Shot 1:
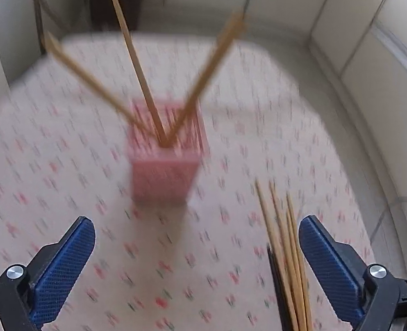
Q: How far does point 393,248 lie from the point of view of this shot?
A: Roughly 63.4 cm from the viewpoint.
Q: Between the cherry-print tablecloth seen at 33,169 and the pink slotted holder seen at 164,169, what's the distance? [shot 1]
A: Best guess: 19.5 cm.
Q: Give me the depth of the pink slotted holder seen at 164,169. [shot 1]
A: Estimated at 23.6 cm.
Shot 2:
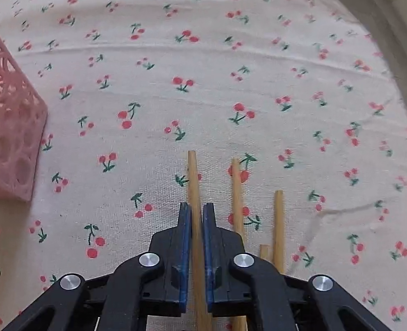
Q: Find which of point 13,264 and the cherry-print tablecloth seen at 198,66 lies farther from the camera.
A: the cherry-print tablecloth seen at 198,66
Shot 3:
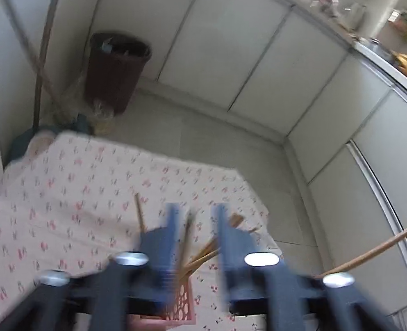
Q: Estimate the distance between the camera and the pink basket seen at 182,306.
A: The pink basket seen at 182,306 sits about 30.3 cm away.
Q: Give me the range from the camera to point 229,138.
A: 130.1 cm.
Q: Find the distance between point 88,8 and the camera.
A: Around 79.9 cm.
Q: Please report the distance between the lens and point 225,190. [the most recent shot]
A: Depth: 60.9 cm.
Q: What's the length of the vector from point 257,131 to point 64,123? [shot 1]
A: Roughly 30.5 cm.
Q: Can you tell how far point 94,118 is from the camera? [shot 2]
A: That's 14.7 cm.
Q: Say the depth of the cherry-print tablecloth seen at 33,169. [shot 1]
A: Close to 28.3 cm.
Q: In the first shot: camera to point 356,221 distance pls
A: About 34.9 cm.
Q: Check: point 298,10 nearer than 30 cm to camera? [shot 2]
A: yes
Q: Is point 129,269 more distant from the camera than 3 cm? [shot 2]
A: yes
